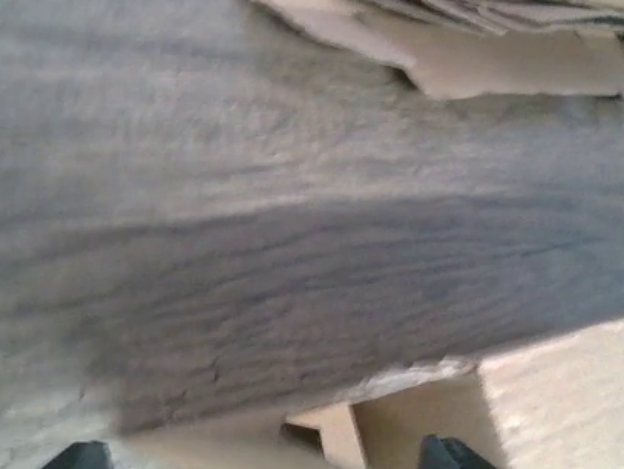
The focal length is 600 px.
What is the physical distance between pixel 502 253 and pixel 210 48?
168 millimetres

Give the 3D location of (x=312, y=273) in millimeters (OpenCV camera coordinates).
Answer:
(0, 15, 234)

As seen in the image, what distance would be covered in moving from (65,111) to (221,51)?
7.1cm

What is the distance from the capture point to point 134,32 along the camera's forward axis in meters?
0.220

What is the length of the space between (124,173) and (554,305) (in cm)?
22.2

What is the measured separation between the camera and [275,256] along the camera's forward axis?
22.6 centimetres

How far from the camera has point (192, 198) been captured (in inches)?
8.42

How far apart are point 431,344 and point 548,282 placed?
9.1 cm

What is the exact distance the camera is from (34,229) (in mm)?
180

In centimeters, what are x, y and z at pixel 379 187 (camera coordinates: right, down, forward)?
(2.9, -2.0, 26.6)

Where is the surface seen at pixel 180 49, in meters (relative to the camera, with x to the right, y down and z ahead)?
(-0.051, -0.071, 0.229)

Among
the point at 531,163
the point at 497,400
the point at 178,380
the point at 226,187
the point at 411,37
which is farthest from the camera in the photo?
the point at 531,163

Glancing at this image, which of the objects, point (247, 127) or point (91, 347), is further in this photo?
point (247, 127)

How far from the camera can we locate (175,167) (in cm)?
21.3

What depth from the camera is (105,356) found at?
0.181 m

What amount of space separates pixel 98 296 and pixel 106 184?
1.51 inches

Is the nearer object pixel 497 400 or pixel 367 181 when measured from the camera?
pixel 497 400

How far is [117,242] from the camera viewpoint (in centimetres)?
19.4

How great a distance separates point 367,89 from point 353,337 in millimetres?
115

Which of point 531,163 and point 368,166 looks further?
point 531,163

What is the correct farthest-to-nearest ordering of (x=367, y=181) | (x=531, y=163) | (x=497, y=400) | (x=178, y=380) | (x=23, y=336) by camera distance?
(x=531, y=163)
(x=367, y=181)
(x=178, y=380)
(x=23, y=336)
(x=497, y=400)

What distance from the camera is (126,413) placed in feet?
0.591

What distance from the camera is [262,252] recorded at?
0.224 metres
